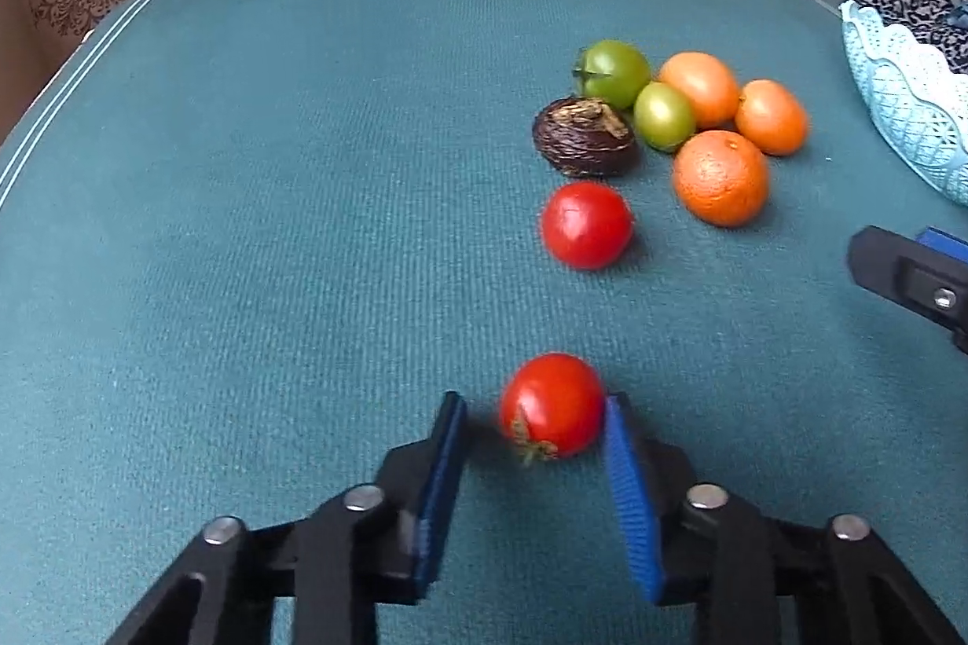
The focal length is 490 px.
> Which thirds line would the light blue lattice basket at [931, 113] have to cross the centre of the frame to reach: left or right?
left
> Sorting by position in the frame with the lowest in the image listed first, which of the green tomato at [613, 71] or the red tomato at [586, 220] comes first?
the red tomato
